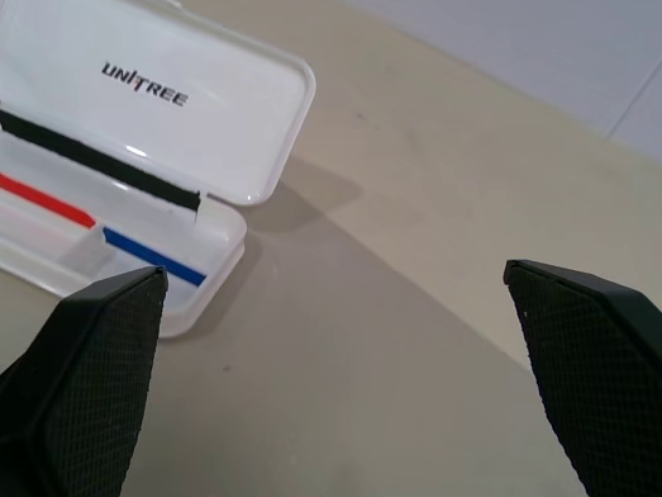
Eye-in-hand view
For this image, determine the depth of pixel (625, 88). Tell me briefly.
Around 57.1 cm.
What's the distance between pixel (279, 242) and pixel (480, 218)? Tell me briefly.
roughly 16.6 cm
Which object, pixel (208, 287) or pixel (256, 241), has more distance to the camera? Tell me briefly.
Farther: pixel (256, 241)
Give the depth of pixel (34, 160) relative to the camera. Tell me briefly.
About 26.0 cm.
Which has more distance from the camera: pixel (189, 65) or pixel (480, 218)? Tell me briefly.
I think pixel (480, 218).
